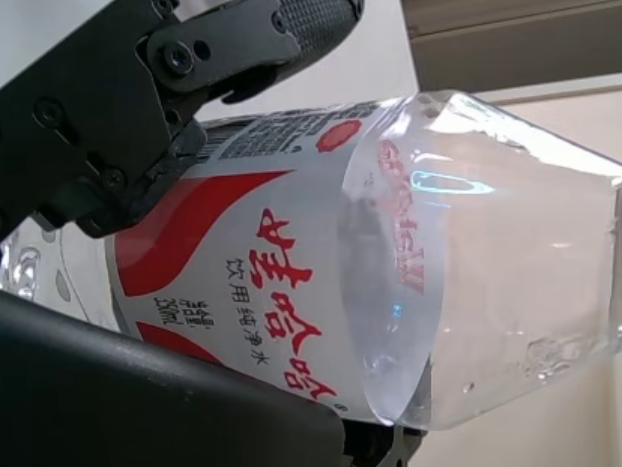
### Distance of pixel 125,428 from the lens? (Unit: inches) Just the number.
2.4

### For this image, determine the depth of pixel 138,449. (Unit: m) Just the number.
0.061

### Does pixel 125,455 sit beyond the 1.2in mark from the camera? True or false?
true

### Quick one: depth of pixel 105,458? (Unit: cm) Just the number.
5.8

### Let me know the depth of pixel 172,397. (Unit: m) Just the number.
0.064

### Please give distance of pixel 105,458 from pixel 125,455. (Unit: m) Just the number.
0.002

